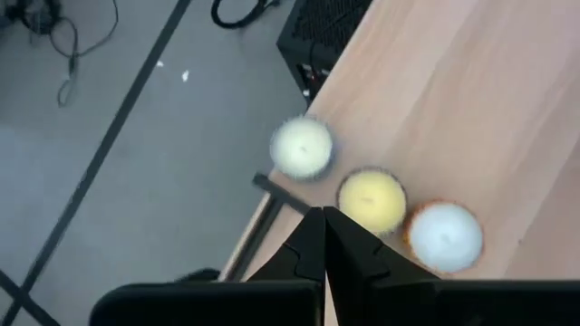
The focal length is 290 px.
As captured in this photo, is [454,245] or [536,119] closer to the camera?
[454,245]

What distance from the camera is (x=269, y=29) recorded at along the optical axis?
138.1 cm

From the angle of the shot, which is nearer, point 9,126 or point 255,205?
point 255,205

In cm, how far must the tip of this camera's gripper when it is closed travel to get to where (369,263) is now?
4.6

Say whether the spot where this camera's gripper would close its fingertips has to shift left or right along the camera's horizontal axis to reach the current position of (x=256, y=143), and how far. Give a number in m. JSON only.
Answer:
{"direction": "left", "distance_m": 0.172}

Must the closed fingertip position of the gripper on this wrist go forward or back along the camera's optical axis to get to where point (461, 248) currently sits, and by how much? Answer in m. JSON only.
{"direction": "forward", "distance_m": 0.119}

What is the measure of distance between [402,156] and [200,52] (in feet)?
4.650

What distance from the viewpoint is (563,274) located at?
0.243 metres

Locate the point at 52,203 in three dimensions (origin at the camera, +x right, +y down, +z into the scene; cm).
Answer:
(-130.6, 20.3, 157.5)

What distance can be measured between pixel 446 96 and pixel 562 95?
0.311ft

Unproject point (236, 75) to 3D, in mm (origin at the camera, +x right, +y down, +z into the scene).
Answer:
(-269, -431, 1396)

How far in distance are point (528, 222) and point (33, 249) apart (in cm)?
211.5

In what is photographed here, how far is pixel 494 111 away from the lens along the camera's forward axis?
0.266 m

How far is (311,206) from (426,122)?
13.6cm

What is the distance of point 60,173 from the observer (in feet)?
5.195

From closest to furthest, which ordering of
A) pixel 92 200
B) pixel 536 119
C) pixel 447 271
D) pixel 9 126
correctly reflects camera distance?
pixel 447 271
pixel 536 119
pixel 92 200
pixel 9 126

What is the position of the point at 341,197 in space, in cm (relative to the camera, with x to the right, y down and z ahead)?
(4.2, 2.8, 25.5)

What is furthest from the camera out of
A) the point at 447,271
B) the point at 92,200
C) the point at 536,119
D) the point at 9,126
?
the point at 9,126

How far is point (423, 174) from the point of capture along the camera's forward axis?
0.272 m

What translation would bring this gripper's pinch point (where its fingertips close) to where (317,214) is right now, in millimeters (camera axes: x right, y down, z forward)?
(-2, -3, -12)

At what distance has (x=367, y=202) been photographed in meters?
0.247

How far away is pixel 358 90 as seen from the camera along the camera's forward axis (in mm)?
295

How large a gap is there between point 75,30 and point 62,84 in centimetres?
32.3

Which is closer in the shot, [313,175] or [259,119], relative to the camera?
[313,175]

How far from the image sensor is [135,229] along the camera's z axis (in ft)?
4.710

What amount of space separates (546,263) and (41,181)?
2.104 meters

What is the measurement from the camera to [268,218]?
301 millimetres
